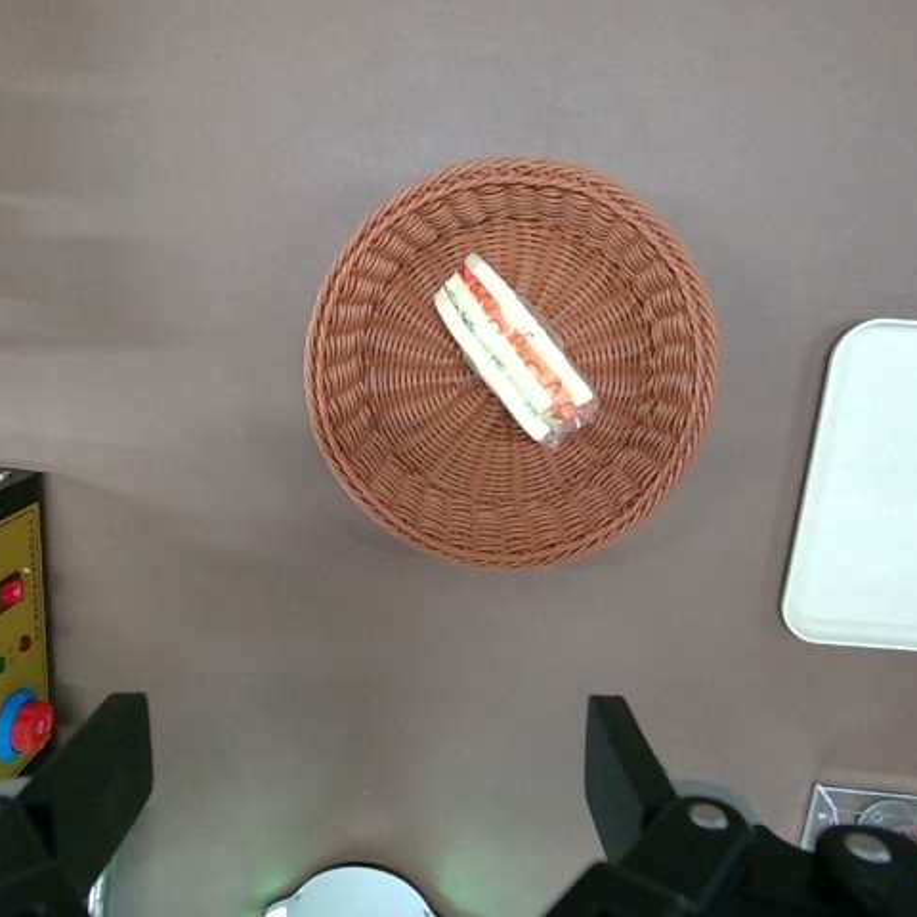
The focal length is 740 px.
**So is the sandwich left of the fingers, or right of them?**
I'd say right.

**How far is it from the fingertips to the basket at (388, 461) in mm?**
It's 426 millimetres.

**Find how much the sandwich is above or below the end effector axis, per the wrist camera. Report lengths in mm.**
Go 73 millimetres up.

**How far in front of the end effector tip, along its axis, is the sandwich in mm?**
333 millimetres more.

